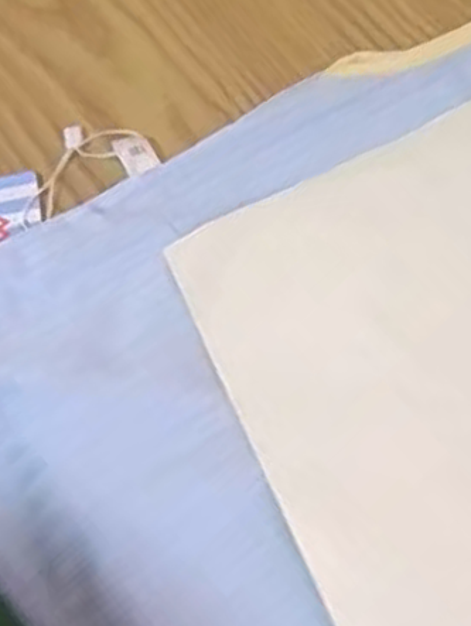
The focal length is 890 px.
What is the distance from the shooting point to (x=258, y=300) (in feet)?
1.143

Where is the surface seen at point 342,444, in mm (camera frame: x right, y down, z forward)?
(39, 46, 330)

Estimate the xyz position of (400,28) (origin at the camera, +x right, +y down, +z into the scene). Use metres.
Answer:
(0.073, -0.126, 0.382)

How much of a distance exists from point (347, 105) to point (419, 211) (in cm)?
5.5

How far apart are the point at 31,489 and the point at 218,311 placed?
91 millimetres

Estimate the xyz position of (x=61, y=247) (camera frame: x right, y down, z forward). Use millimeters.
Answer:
(-67, -26, 360)

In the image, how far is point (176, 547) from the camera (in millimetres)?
326

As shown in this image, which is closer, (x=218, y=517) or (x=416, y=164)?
(x=218, y=517)

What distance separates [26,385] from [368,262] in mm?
134

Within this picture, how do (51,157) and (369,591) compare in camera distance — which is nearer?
(369,591)

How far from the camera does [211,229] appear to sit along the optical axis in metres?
0.358

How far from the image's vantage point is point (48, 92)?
0.383 m

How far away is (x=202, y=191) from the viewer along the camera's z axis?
0.360m

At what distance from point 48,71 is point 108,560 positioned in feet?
0.647

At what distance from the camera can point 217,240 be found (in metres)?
0.357

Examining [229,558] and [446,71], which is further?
[446,71]

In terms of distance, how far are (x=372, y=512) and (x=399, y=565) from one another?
0.019 m

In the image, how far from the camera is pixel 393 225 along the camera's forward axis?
353mm

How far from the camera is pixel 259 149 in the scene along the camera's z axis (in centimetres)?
36.3

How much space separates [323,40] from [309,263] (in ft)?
0.345

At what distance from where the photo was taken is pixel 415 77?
364 millimetres
